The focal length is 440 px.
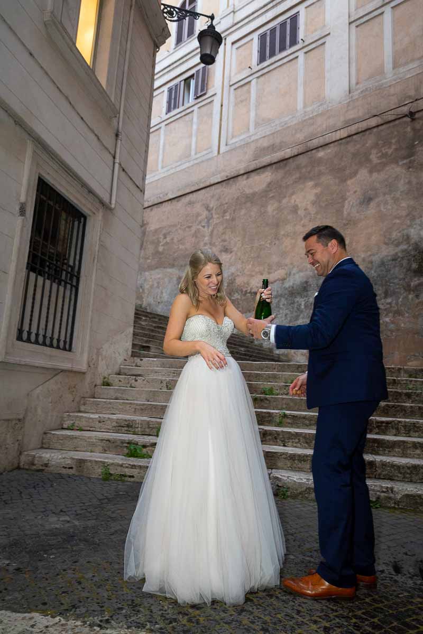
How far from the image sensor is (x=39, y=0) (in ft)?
16.6

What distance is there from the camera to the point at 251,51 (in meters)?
14.5

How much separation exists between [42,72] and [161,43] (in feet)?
14.7

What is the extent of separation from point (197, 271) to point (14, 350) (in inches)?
111

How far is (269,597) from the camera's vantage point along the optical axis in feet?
7.67

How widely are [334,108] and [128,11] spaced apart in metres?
6.74

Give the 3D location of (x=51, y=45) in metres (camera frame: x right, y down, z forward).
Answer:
(-1.91, -3.24, 5.30)

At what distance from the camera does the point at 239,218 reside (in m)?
13.5

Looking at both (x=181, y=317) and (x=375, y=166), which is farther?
(x=375, y=166)

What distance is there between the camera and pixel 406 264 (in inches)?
400

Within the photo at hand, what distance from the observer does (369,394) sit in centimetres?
242

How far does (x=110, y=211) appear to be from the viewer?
6.92m

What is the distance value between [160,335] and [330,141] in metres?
7.15

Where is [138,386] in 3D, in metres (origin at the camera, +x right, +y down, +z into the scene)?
(-1.10, 1.05, 6.69)

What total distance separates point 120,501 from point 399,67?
12032 millimetres

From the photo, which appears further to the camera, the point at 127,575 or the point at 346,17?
the point at 346,17

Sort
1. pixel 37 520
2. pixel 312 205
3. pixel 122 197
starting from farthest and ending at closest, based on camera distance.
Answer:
pixel 312 205
pixel 122 197
pixel 37 520

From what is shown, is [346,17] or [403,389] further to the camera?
[346,17]

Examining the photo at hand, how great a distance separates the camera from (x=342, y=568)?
7.63 ft

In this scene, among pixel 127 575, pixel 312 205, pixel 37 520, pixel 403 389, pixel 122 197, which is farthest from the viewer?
pixel 312 205

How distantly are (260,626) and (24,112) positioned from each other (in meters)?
5.05

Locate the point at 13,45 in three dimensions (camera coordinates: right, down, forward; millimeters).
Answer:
(-2054, -2821, 4613)

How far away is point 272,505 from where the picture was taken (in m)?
2.67
